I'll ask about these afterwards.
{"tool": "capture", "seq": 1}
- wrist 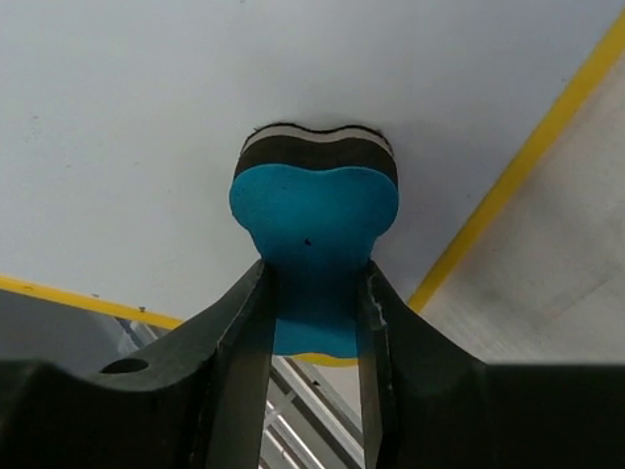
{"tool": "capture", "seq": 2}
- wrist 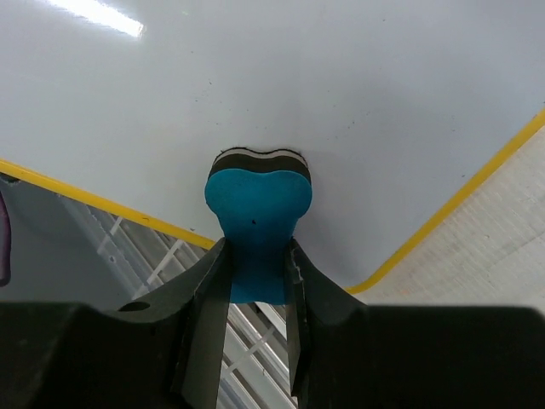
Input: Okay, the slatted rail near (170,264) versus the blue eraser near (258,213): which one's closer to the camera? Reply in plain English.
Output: The blue eraser is nearer.
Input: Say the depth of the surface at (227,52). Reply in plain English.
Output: Close to 12.0 cm.
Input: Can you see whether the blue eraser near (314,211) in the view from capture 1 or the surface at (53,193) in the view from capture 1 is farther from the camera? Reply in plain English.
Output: The surface at (53,193) in the view from capture 1 is the more distant one.
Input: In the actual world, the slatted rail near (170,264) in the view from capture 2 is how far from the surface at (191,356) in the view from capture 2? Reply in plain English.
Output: Somewhere around 20.6 cm.
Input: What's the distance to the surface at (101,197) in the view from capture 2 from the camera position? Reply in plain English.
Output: Maybe 14.4 cm.
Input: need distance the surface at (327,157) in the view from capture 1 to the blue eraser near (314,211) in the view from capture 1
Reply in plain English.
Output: Approximately 1.3 cm.
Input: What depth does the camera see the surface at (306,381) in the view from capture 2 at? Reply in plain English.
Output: 6.4 cm or so.
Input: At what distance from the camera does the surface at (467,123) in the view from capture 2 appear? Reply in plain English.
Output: Depth: 14.6 cm.
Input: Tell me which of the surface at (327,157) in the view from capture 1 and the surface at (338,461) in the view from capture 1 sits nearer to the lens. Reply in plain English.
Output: The surface at (327,157) in the view from capture 1 is closer.
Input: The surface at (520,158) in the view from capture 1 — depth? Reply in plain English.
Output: Around 13.3 cm.
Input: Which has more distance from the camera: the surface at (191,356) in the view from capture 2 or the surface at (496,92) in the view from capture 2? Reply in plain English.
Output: The surface at (496,92) in the view from capture 2.
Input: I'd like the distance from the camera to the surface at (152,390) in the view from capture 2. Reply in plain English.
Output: Somewhere near 5.7 cm.
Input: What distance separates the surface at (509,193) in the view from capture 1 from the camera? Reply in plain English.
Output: Looks like 14.0 cm.
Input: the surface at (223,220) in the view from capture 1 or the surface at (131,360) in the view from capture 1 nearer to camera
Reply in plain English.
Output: The surface at (131,360) in the view from capture 1 is in front.
